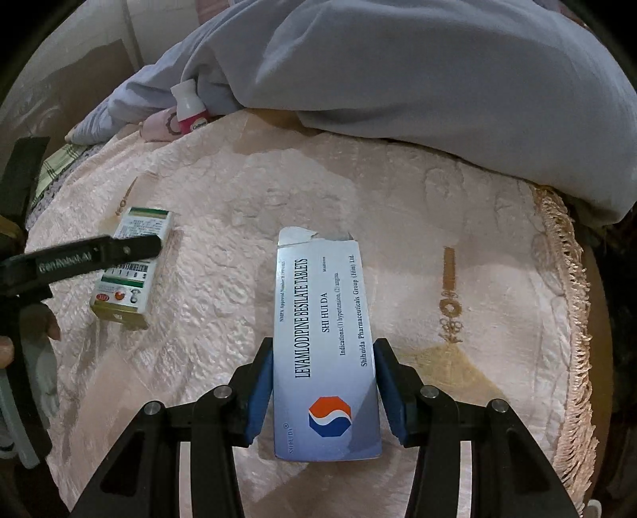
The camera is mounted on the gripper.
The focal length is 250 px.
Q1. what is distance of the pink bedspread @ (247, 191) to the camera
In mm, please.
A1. 205

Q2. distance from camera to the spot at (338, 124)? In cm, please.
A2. 17.6

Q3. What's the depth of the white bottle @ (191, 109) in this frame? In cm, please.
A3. 25.8

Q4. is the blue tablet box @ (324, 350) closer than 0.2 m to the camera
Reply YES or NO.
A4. YES

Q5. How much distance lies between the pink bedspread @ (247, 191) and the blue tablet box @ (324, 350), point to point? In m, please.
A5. 0.165

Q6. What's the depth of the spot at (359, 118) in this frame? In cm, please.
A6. 15.4

